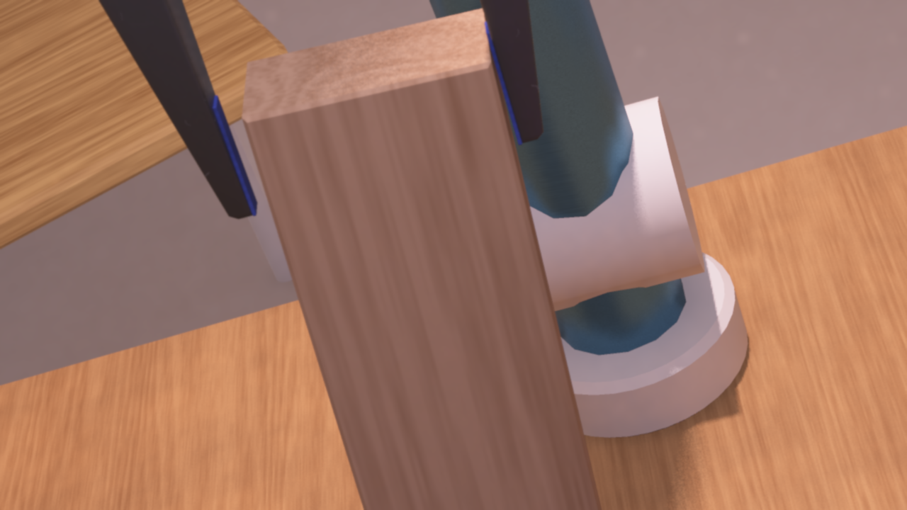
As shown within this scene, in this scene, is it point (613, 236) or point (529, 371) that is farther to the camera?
point (613, 236)

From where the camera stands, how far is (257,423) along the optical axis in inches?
40.26

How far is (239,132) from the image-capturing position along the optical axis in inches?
102.33

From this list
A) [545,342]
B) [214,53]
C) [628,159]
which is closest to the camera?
[545,342]

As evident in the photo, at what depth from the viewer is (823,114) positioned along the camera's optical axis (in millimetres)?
2239

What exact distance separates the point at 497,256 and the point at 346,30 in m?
2.285

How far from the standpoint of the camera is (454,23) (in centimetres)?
46.2

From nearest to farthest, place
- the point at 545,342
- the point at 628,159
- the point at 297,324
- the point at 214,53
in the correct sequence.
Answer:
the point at 545,342 → the point at 628,159 → the point at 297,324 → the point at 214,53

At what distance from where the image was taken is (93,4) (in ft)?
6.389

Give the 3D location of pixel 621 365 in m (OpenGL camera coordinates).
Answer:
(0.076, -0.050, -0.916)

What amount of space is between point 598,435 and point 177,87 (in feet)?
1.684

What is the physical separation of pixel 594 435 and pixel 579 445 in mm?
444

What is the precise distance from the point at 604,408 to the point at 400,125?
0.488 meters

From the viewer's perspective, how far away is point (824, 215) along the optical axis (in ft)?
3.321

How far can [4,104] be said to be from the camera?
1.842 m

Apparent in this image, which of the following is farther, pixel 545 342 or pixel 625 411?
pixel 625 411

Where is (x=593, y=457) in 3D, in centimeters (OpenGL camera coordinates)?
(6.4, -9.3, -92.7)

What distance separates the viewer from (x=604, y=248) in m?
0.877

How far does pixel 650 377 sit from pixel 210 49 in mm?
975

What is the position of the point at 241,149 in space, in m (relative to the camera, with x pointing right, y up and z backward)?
(-0.231, 0.115, -2.210)

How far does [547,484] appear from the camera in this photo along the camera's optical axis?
495 mm

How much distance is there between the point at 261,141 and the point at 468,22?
56 millimetres

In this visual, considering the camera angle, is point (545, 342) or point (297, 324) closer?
point (545, 342)
